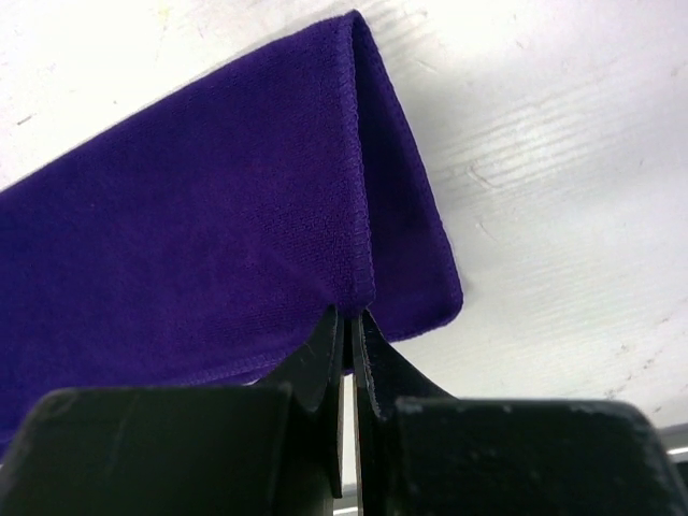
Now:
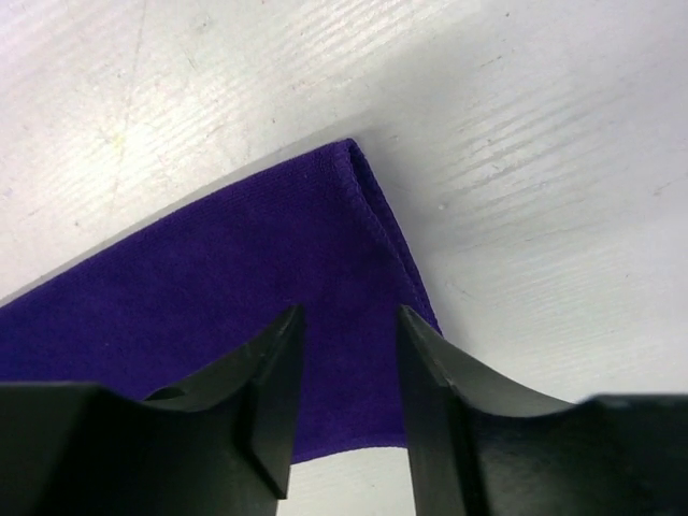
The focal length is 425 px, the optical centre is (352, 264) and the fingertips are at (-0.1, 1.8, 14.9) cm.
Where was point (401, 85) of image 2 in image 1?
out of view
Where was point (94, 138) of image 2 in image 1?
[142, 10]
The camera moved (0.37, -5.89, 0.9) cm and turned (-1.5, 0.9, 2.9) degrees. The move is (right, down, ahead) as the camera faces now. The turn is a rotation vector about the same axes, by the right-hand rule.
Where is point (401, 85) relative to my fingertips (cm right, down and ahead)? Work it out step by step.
Match in image 1: out of view, so can't triangulate
Depth ≈ 14.5 cm
Right of the camera = (x − centre x) × depth / focal length = (401 − 352) × 14.5 / 425 = 1.7 cm
Down from the camera = (y − centre y) × depth / focal length = (85 − 264) × 14.5 / 425 = -6.1 cm
Offset = (right, down, depth) − fingertips = (1.7, -6.1, 14.5) − (-0.1, 1.8, 14.9) = (1.8, -7.9, -0.4) cm
If I closed now, would that point be between the fingertips? no
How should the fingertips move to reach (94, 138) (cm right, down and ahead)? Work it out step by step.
Match in image 1: (142, 10)
Lens distortion: small
With the camera's turn undone = (142, 10) rotated by (1.5, -0.9, -2.9) degrees = (117, 4)
Parallax in y = 4 − 138 = -134 px
Pixels from centre = 4 − 264 = -260 px
Depth = (focal length × move down − pixels from centre × move ahead) / parallax = (425 × (-5.89) − (-260) × 0.9) / (-134) = (-2503.25 − (-234)) / (-134) = -2269.25 / (-134) = 16.9 cm
Right of the camera ≈ -10.5 cm
Down from the camera ≈ -5.1 cm
Offset = (right, down, depth) − fingertips = (-10.5, -5.1, 16.9) − (-0.1, 1.8, 14.9) = (-10.4, -6.9, 2.0) cm
If I closed now, would that point be between the fingertips? no
